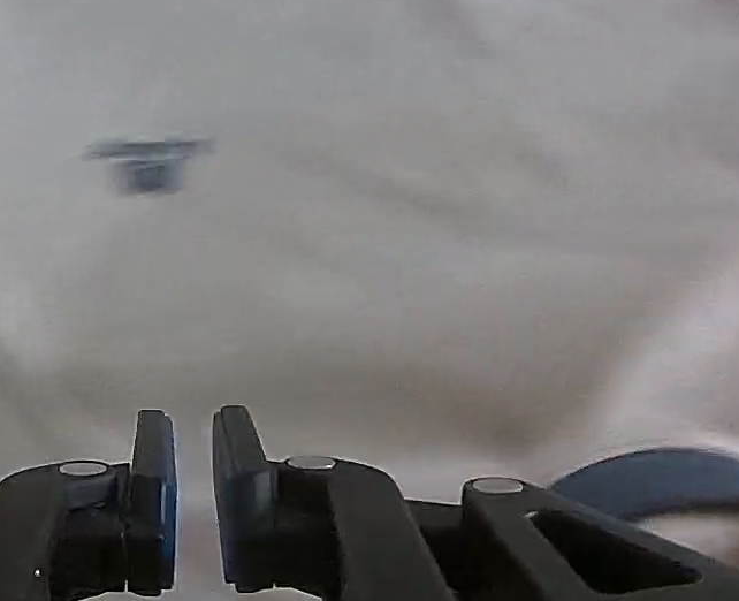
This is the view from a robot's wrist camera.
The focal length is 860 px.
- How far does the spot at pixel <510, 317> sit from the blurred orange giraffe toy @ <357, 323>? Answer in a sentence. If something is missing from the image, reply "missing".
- missing
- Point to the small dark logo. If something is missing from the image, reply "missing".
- <152, 164>
